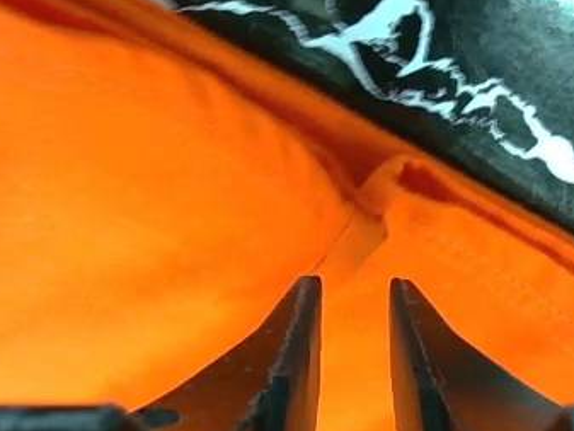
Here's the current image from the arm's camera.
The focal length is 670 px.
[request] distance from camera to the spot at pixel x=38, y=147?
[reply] 16.5 centimeters from the camera.
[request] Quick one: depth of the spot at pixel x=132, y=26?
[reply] Looks like 14.7 centimeters.
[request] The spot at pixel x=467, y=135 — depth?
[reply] 15.2 centimeters, roughly.
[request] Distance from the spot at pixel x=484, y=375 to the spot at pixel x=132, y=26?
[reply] ~10.4 centimeters
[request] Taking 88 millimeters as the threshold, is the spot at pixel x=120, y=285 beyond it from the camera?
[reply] Yes
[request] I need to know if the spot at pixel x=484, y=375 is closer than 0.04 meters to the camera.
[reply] No
